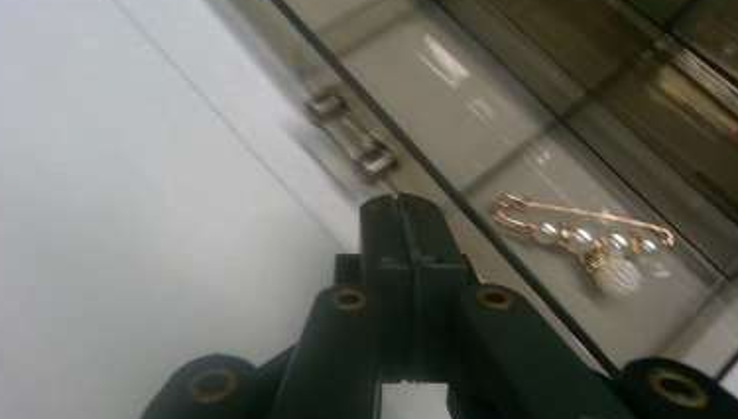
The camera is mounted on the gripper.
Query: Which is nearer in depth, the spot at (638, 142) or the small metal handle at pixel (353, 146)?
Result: the small metal handle at pixel (353, 146)
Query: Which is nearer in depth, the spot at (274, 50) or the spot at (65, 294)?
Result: the spot at (65, 294)
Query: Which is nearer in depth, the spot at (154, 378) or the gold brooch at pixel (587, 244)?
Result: the spot at (154, 378)
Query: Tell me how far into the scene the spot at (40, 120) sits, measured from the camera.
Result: 5.6 in
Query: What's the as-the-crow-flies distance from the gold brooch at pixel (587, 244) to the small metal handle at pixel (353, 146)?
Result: 3.3 in
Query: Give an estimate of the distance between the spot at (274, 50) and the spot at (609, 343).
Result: 6.0 in
